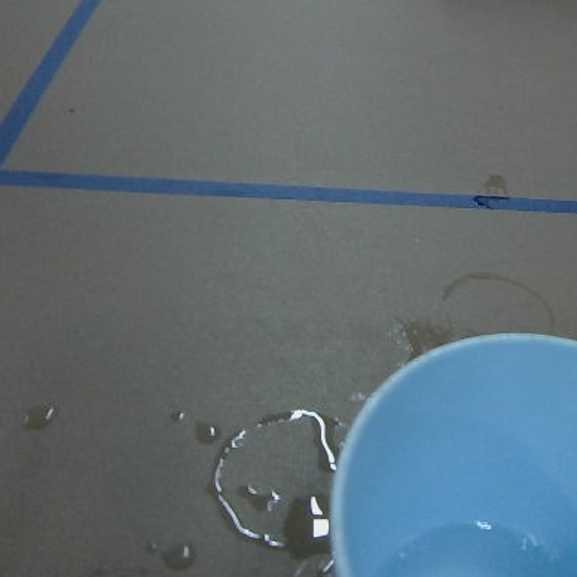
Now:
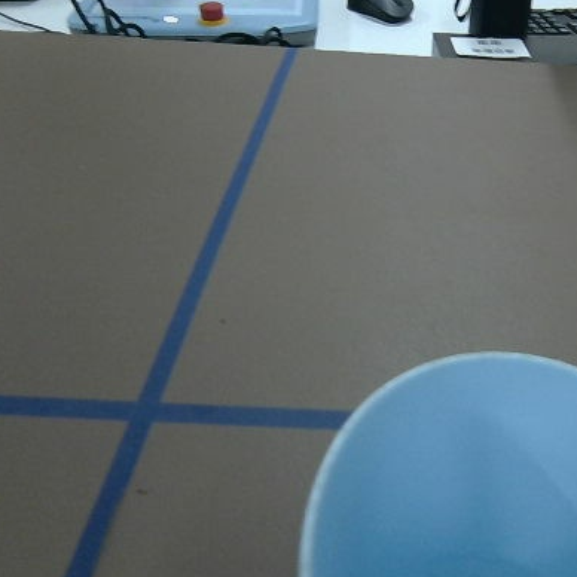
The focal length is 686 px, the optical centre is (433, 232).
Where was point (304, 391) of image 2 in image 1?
[164, 166]
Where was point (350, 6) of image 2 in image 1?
out of view
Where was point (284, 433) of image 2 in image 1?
[144, 196]
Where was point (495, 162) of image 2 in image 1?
[364, 11]
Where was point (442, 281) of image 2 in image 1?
[310, 92]
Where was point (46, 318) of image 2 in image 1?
out of view
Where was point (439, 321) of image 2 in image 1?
[308, 121]
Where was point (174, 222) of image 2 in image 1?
[13, 31]
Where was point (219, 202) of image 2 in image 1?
[65, 20]
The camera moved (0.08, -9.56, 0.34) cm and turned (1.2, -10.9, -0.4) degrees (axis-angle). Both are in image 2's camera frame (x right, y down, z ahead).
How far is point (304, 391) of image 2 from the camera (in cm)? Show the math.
Same point in image 1: (164, 166)
Lens distortion: small
Corrected for the turn = (164, 166) rotated by (-1.2, 10.9, 0.4) degrees = (306, 182)
Shift in y = 182 - 391 = -209 px
Pixels from centre = 182 - 232 = -50 px
Depth = (focal length · move down - pixels from centre · move ahead) / shift = (686 · (-9.56) - (-50) · 0.34) / (-209) = (-6558.16 - (-17)) / (-209) = -6541.16 / (-209) = 31.3 cm
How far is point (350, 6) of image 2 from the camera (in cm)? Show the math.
Same point in image 1: out of view, so can't triangulate
Depth by eye ≈ 97.0 cm
